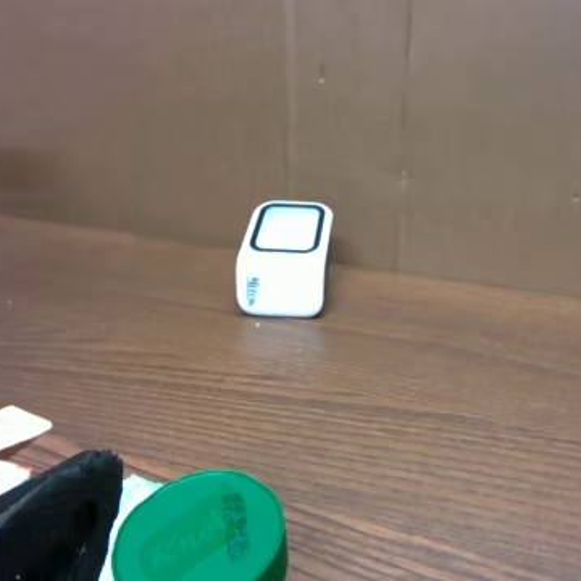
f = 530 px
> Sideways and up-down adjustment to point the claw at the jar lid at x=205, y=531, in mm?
66 mm left and 103 mm down should do it.
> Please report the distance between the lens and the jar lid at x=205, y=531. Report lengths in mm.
Somewhere near 207 mm.
